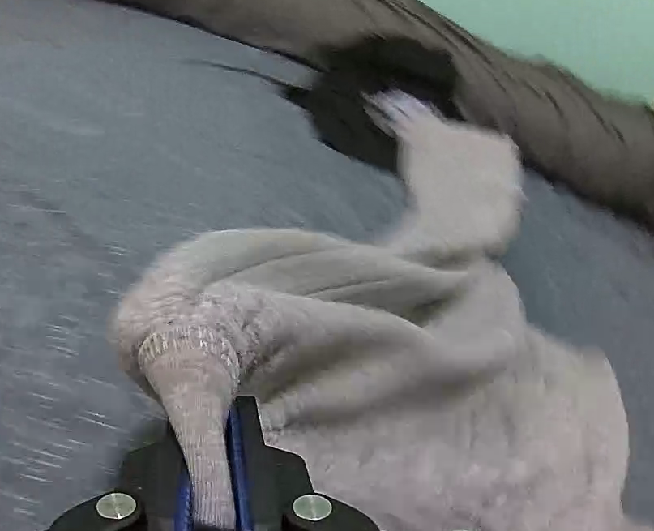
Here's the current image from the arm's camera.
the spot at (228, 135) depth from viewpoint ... 0.506 metres
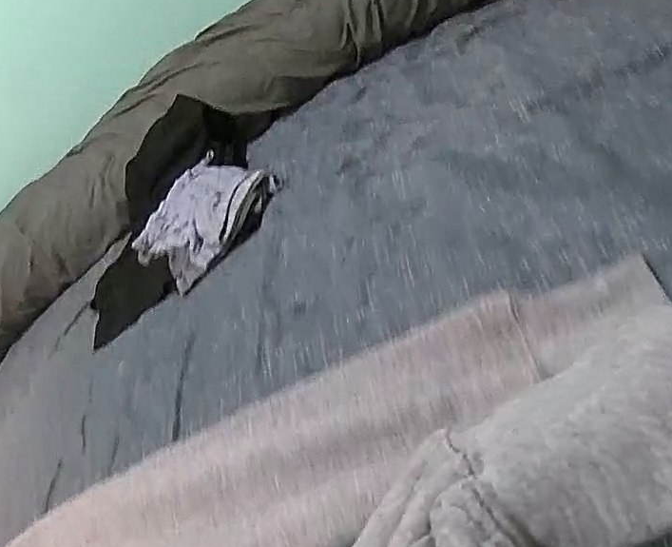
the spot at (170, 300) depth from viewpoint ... 0.635 metres
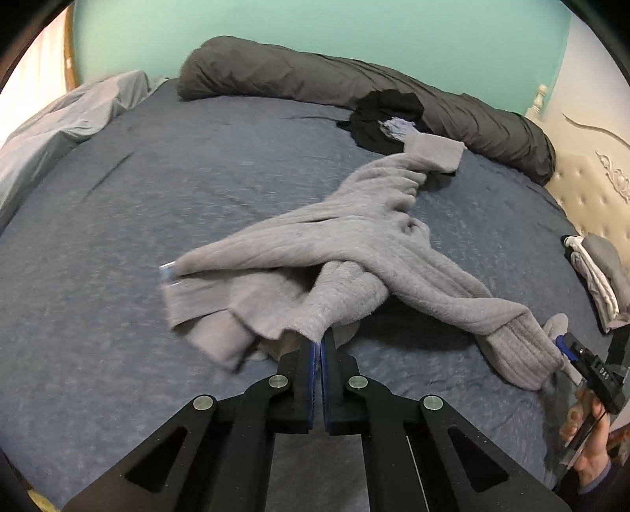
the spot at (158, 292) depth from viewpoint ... 0.228 metres
